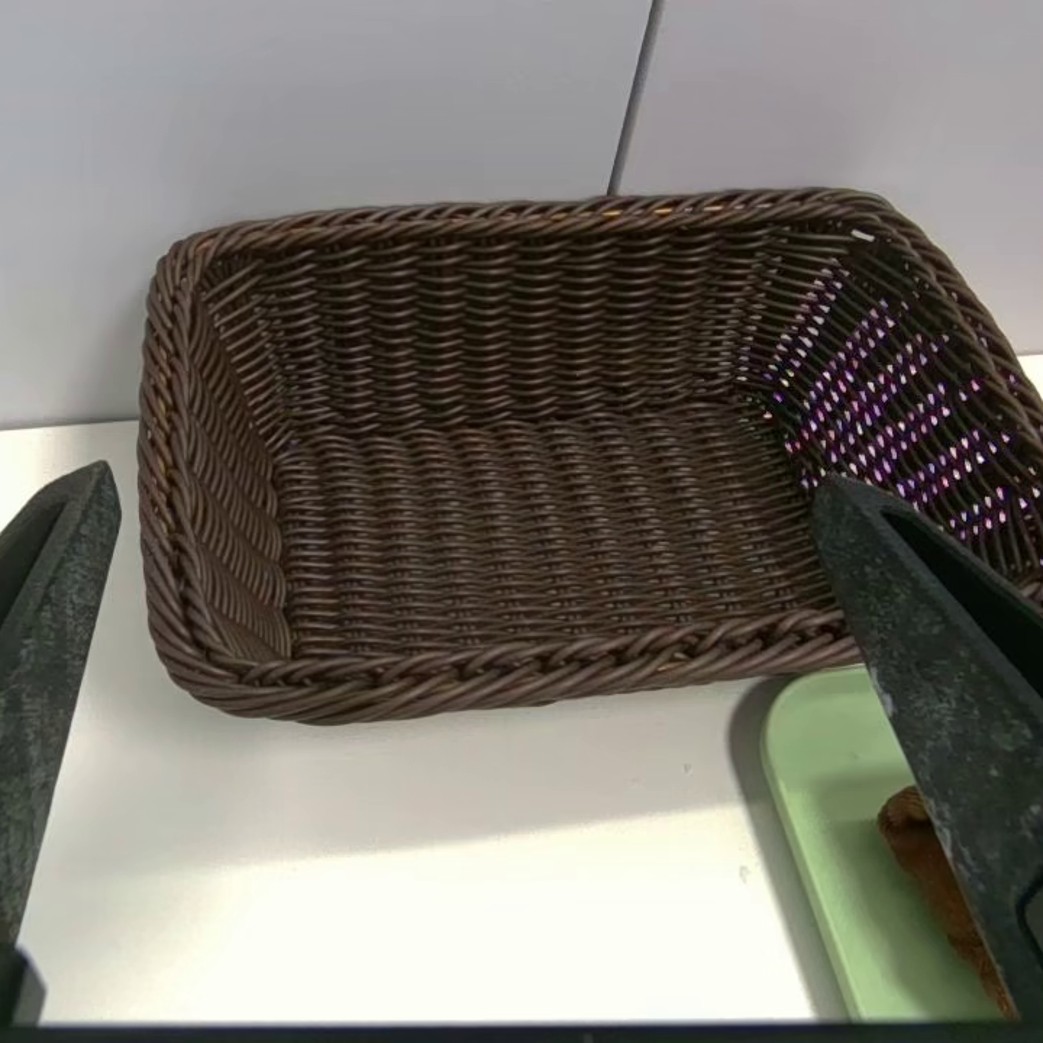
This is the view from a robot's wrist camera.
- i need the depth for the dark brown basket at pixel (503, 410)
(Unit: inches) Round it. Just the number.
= 16
